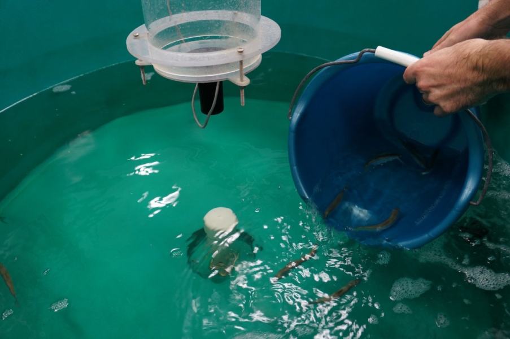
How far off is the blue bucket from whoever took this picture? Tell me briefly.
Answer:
I'd say 1.001 m.
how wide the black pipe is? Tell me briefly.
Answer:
Best guess: 0.038 m.
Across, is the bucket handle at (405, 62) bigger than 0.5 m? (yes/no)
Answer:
no
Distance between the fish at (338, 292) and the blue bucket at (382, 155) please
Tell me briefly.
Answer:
~0.264 m
